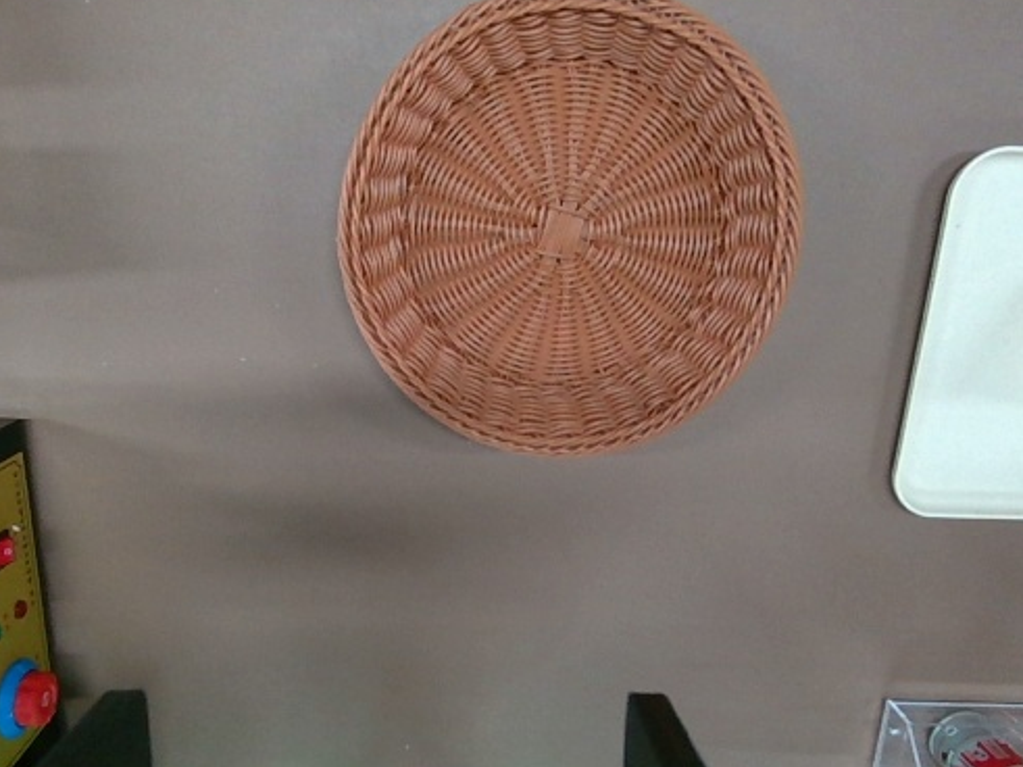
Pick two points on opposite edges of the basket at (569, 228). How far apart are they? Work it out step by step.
True size ~ 29.0 cm
Edge pixels: (340, 216), (799, 216)
Apparent size = 799 - 340 = 459 px
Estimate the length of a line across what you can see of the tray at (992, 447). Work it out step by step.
True size ~ 27.1 cm
Edge pixels: (1004, 149), (1004, 517)
Apparent size = 517 - 149 = 368 px
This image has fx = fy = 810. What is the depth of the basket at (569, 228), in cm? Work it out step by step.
Depth = focal length * true size / apparent size = 810 * 29.0 / 459 = 51.2 cm
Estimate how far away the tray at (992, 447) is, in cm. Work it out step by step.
Depth = focal length * true size / apparent size = 810 * 27.1 / 368 = 59.6 cm
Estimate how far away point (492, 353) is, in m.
0.579
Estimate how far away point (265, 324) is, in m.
0.590
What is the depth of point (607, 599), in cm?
64.9
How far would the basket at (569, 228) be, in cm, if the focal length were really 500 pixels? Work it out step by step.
Depth = focal length * true size / apparent size = 500 * 29.0 / 459 = 31.6 cm
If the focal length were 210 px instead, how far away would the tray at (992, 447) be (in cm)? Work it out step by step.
Depth = focal length * true size / apparent size = 210 * 27.1 / 368 = 15.5 cm
